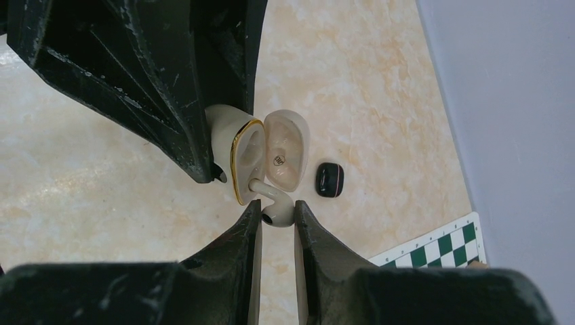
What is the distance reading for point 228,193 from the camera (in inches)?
15.75

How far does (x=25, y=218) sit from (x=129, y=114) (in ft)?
0.965

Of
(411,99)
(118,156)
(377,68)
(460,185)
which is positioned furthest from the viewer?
(460,185)

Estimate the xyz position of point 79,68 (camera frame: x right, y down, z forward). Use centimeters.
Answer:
(-7.0, -3.2, 9.8)

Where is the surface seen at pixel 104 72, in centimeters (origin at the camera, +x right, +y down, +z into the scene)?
(-6.4, -3.2, 10.0)

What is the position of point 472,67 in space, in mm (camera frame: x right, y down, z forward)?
(340, -179, 533)

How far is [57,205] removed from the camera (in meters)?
0.321

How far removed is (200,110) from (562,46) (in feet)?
1.822

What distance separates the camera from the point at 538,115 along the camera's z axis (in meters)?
0.475

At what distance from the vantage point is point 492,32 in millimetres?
487

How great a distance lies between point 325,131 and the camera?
0.463 meters

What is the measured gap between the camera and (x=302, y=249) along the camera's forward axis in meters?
0.094

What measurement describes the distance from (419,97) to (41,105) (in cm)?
57.1

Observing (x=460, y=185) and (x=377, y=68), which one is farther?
(x=460, y=185)

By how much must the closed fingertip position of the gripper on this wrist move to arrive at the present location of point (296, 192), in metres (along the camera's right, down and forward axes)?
(0.017, 0.022, 0.293)

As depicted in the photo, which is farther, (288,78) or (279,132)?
(288,78)

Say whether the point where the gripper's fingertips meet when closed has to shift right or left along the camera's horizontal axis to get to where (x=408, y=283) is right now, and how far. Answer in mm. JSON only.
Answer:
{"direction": "right", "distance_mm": 17}

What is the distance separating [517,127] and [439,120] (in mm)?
126

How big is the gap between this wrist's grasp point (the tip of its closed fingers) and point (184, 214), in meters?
0.264

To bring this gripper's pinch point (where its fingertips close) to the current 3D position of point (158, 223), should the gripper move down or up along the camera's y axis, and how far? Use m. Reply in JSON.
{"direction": "down", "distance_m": 0.053}

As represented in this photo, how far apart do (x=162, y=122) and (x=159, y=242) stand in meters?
0.295

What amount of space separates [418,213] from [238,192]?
49.1cm

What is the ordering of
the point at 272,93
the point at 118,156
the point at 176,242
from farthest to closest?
the point at 272,93 → the point at 176,242 → the point at 118,156

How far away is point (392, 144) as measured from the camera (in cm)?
52.0

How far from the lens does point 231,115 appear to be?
0.122 metres

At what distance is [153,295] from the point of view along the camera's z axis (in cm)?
3.2

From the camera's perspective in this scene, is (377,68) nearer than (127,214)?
No
